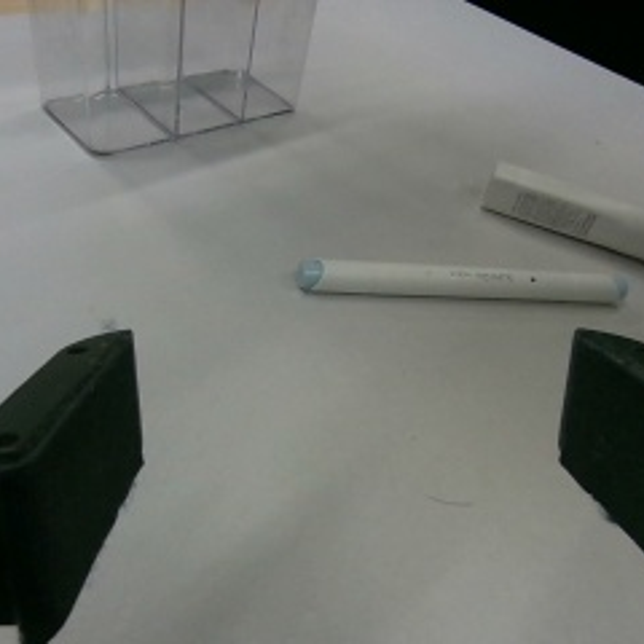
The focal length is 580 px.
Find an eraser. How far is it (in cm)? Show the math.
Pixel: (580, 210)
Opposite edges: (570, 238), (586, 192)
Span in pixels = √((586 − 570)² + (238 − 192)²) = 49 px
Actual span ≈ 2.3 cm
Distance from the camera = focal length × actual span / span in pixels = 580 × 2.3 / 49 = 27.2 cm
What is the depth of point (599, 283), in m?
0.251
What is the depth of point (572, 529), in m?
0.175
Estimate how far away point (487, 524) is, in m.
0.171
